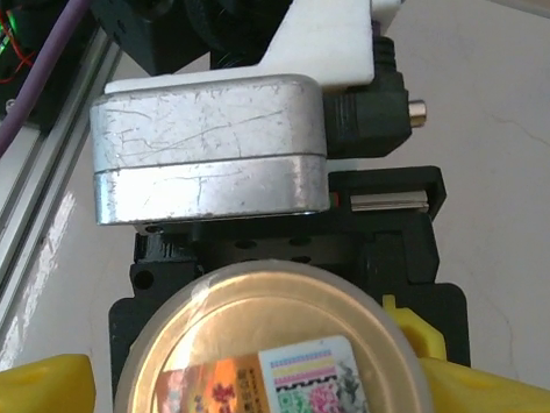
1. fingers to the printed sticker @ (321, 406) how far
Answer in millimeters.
27 mm.
